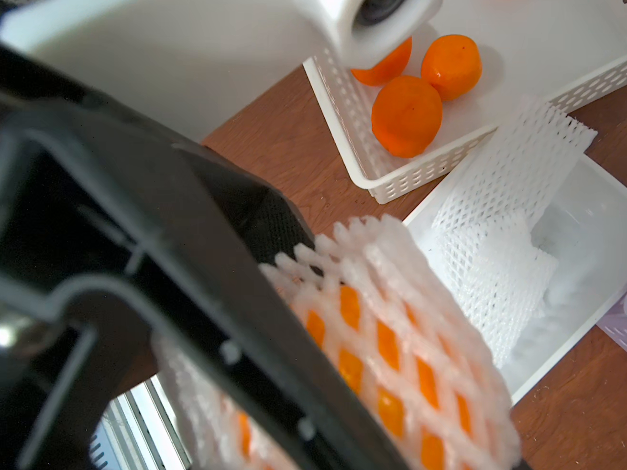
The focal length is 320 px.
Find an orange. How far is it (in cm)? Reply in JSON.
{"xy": [452, 64], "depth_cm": 32.8}
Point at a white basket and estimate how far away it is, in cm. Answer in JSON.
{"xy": [566, 42], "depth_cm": 34.4}
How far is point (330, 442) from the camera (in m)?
0.05
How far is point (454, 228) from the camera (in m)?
0.29
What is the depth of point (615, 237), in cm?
28.1
